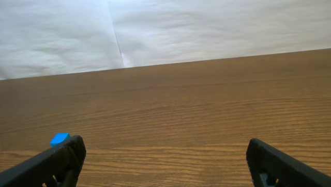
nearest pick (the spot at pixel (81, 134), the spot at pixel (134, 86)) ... The spot at pixel (81, 134).
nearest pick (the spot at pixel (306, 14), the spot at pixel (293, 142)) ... The spot at pixel (293, 142).
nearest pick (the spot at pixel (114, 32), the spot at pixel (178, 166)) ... The spot at pixel (178, 166).
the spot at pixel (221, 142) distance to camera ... 30.9 centimeters.
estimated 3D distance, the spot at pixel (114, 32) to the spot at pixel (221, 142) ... 49.6 centimeters.
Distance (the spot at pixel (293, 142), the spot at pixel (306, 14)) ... 44.7 centimeters.
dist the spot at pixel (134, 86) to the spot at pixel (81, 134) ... 21.1 centimeters.
